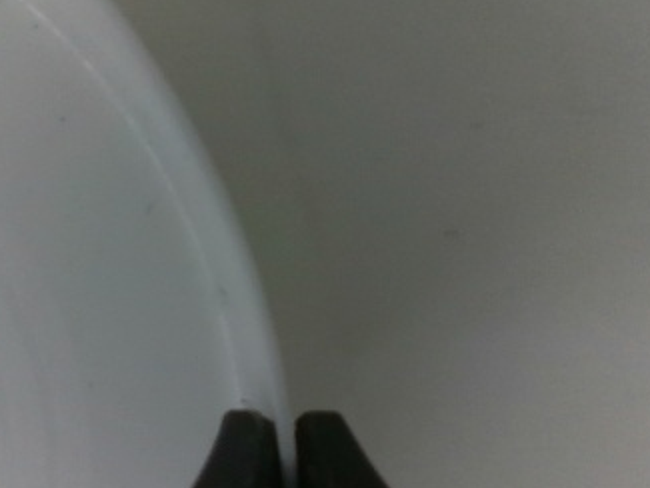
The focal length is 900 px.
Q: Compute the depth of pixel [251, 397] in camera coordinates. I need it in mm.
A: ~135 millimetres.
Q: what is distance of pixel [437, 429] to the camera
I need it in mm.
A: ~150 millimetres.
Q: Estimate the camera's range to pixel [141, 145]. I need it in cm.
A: ~12.2 centimetres.
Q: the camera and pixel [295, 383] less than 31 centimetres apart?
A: Yes.
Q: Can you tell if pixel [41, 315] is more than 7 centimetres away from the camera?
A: Yes.
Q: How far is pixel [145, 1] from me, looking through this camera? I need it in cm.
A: ~13.9 centimetres.
